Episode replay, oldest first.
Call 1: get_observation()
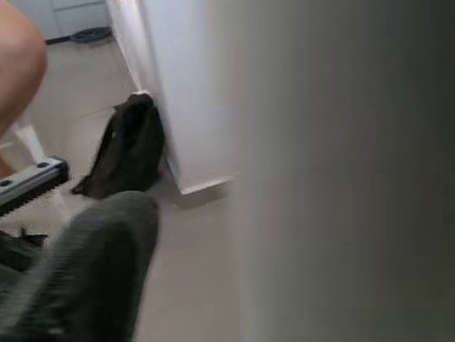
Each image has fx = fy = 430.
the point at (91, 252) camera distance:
72 millimetres.
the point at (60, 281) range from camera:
66 millimetres.
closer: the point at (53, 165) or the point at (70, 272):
The point at (70, 272).
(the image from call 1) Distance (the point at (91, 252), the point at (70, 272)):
5 millimetres.
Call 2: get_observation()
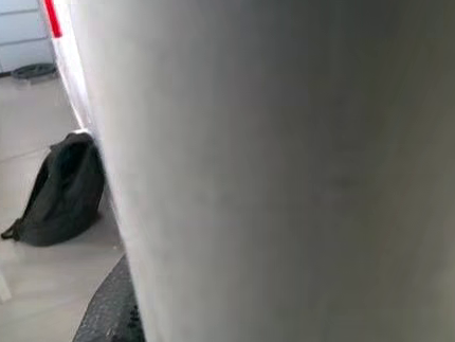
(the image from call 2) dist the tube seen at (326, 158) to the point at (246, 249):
16 millimetres.
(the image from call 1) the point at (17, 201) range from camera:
198 millimetres.
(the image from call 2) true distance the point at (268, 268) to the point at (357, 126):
22 millimetres.
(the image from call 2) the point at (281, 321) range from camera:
61 millimetres.
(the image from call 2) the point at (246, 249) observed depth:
57 millimetres.
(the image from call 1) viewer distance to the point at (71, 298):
70 millimetres.
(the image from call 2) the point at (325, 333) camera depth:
61 millimetres.
